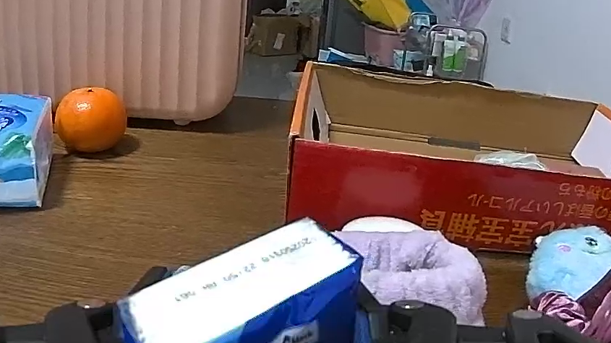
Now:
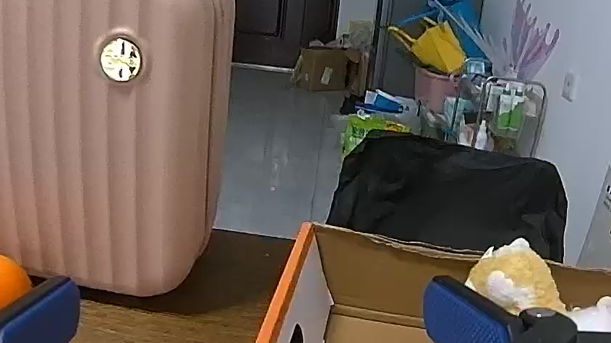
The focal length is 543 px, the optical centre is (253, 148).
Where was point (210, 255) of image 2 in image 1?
[234, 107]
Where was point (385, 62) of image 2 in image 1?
[335, 23]
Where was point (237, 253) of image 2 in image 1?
[252, 105]
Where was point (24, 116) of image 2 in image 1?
out of view
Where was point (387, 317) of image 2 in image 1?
[368, 131]
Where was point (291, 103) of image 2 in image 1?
[247, 68]
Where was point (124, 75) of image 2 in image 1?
out of view
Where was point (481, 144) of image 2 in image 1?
hidden
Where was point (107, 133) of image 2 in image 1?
out of view
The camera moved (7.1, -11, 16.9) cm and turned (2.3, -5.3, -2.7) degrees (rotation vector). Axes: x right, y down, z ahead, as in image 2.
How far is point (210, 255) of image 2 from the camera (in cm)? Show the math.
Same point in image 1: (234, 107)
Lens distortion: small
Without the rotation = (234, 107) rotated by (-2.3, 5.3, 2.7) degrees = (286, 129)
Disparity in y = 129 − 255 = -126 px
Pixels from centre = 129 − 148 = -19 px
Depth = (focal length × move down − pixels from centre × move ahead) / disparity = (543 × (-11) − (-19) × 16.9) / (-126) = (-5973 − (-321.1)) / (-126) = -5651.9 / (-126) = 44.9 cm
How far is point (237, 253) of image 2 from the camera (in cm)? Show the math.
Same point in image 1: (252, 105)
Lens distortion: small
Without the rotation = (252, 105) rotated by (-2.3, 5.3, 2.7) degrees = (304, 128)
Disparity in y = 128 − 253 = -125 px
Pixels from centre = 128 − 148 = -20 px
Depth = (focal length × move down − pixels from centre × move ahead) / disparity = (543 × (-11) − (-20) × 16.9) / (-125) = (-5973 − (-338)) / (-125) = -5635 / (-125) = 45.1 cm
